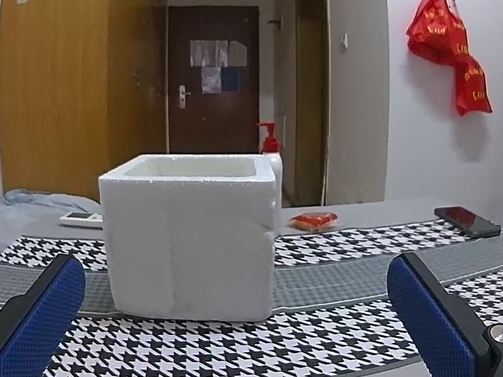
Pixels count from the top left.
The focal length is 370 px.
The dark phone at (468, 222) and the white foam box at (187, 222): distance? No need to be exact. 57 centimeters
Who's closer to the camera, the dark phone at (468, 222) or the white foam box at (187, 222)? The white foam box
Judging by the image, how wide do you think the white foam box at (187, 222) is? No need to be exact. 17 centimeters
